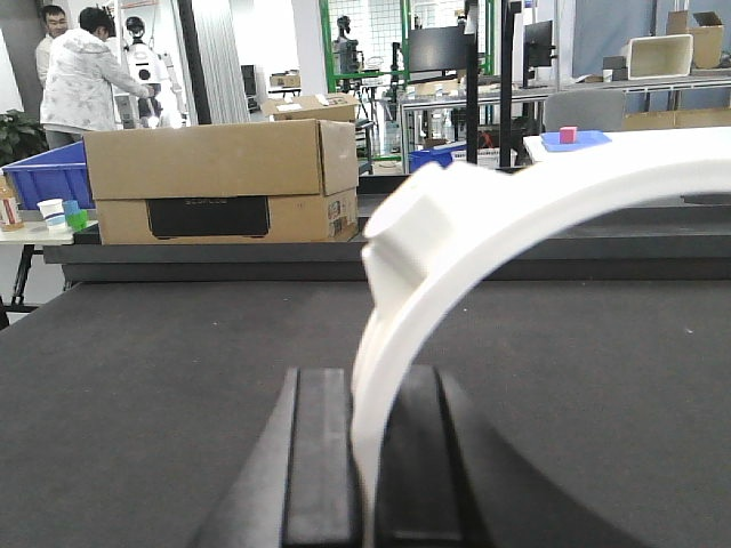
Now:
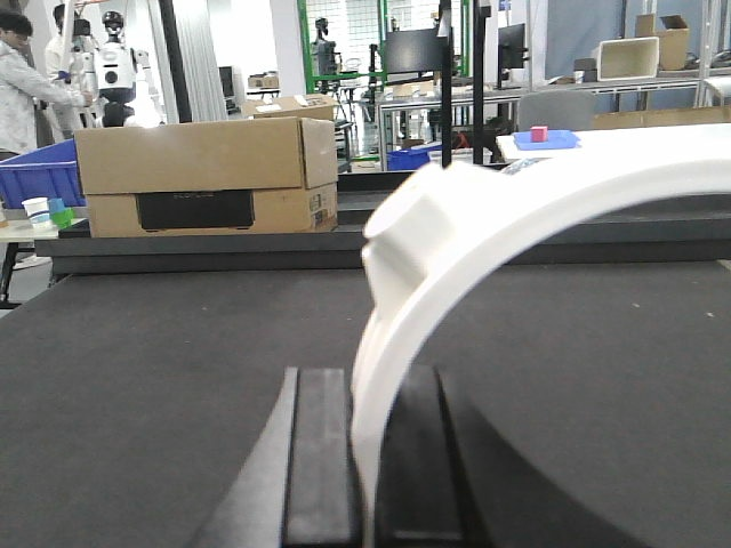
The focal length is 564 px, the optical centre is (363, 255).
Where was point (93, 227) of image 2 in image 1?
[102, 234]
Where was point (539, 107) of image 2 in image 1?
[567, 107]
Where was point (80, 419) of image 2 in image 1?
[77, 448]
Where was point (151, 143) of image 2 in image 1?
[163, 146]
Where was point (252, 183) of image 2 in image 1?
[268, 189]
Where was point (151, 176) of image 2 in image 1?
[162, 181]
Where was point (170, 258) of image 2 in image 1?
[182, 267]
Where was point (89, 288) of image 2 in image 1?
[98, 297]
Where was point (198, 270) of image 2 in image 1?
[210, 279]
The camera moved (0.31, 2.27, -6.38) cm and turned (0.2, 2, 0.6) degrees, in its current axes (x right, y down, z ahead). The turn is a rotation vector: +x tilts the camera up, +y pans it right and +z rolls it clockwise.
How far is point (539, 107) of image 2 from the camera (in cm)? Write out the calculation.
Match in image 1: (567, 107)
Lens distortion: small
Corrected for the turn = (567, 107) rotated by (-0.2, -2, -0.6) degrees = (543, 109)
Parallax in x = 543 − 539 = 4 px, too small to triangulate
Estimated depth ≈ 289.1 cm
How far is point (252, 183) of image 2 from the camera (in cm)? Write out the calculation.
Match in image 1: (268, 189)
Lens distortion: small
Corrected for the turn = (268, 189) rotated by (-0.2, -2, -0.6) degrees = (247, 192)
Parallax in y = 192 − 183 = 9 px, too small to triangulate
Estimated depth ≈ 106.2 cm
